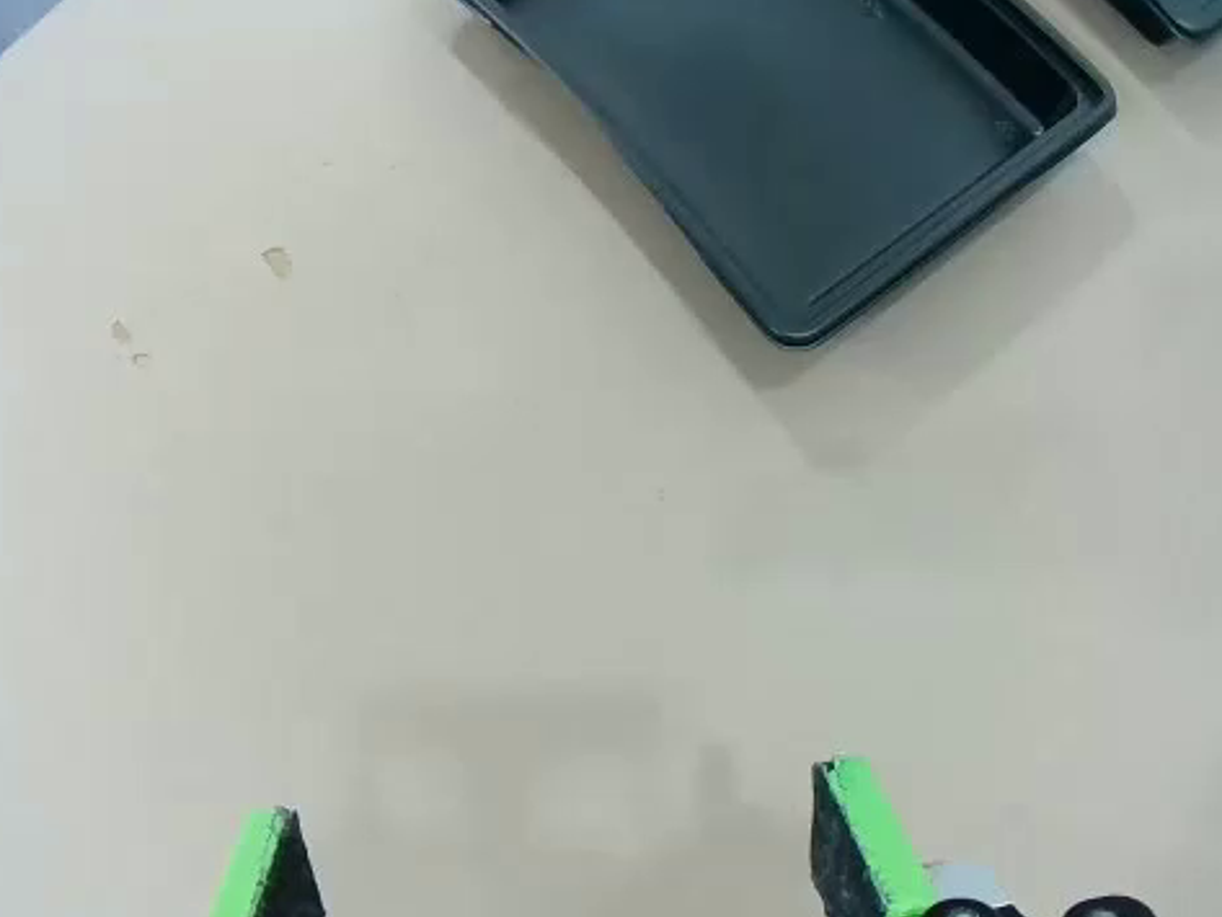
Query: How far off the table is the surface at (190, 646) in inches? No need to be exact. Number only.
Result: 0
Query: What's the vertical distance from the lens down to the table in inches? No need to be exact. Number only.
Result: 10
